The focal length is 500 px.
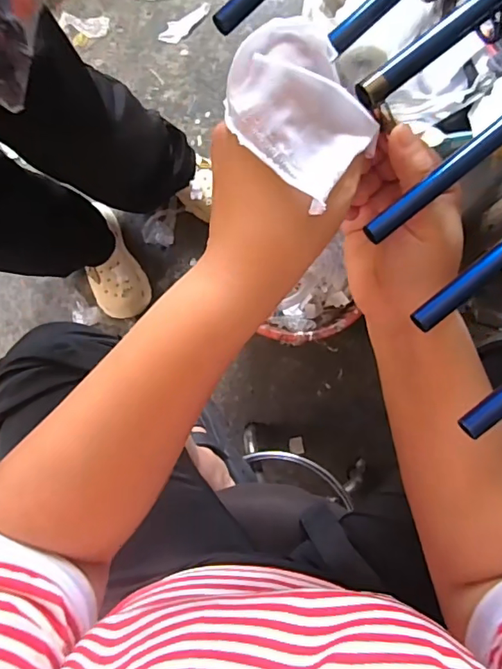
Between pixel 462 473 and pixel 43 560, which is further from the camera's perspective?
pixel 462 473

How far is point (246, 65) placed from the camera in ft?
0.76

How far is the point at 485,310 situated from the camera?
99.8cm

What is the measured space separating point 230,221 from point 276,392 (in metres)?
0.83

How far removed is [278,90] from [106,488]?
0.21 m

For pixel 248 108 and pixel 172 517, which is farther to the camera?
pixel 172 517

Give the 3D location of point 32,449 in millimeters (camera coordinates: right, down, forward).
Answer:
(-116, 61, 264)

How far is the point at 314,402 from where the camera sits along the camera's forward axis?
3.394 feet

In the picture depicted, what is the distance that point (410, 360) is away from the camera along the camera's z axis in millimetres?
310

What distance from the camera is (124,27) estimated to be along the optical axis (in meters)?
1.16

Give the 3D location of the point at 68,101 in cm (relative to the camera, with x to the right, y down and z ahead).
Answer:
(-22.7, -28.9, 61.6)

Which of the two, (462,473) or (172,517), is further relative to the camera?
(172,517)

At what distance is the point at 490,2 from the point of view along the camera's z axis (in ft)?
0.82

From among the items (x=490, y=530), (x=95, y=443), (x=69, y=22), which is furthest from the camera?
(x=69, y=22)

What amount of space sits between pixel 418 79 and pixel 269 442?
2.253 ft

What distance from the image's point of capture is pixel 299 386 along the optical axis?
104.2cm

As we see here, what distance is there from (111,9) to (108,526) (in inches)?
49.86

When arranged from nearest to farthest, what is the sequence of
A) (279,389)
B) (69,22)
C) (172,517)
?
(172,517) → (279,389) → (69,22)

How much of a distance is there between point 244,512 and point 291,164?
0.43m

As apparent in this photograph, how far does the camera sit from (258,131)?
22.3 centimetres

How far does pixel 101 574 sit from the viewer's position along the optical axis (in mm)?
305

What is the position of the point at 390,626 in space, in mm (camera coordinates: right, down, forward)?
(71, 150, 254)

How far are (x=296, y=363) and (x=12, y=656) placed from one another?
2.783 ft
